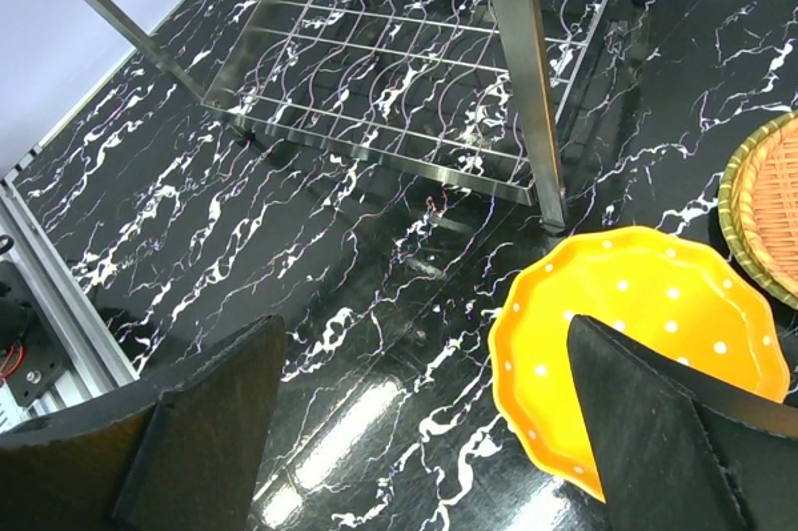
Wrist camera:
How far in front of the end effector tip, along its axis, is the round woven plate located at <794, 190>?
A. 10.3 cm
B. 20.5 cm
B.
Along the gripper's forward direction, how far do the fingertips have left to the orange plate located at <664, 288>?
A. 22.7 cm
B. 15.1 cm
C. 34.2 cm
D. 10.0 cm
B.
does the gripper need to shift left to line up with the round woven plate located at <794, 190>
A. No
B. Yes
A.
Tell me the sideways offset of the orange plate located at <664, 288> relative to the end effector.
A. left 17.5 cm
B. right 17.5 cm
B.
